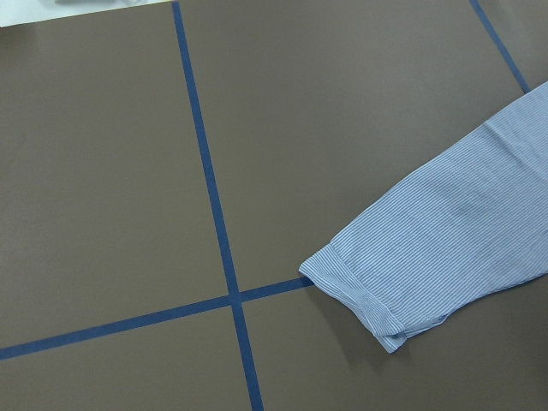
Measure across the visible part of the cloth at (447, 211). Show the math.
Actual size ≈ 14.9 cm
Endpoints: (417, 168), (502, 289)
Size in pixels = √((502 - 417)² + (289 - 168)²) = 148 px
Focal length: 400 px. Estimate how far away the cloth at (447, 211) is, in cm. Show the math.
Distance from the camera = focal length · actual size / size in pixels = 400 · 14.9 / 148 = 40.3 cm
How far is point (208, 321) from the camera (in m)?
0.376
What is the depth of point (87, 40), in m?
0.498
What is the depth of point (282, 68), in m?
0.491
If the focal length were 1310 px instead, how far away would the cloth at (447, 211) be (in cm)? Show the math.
Distance from the camera = focal length · actual size / size in pixels = 1310 · 14.9 / 148 = 131.9 cm
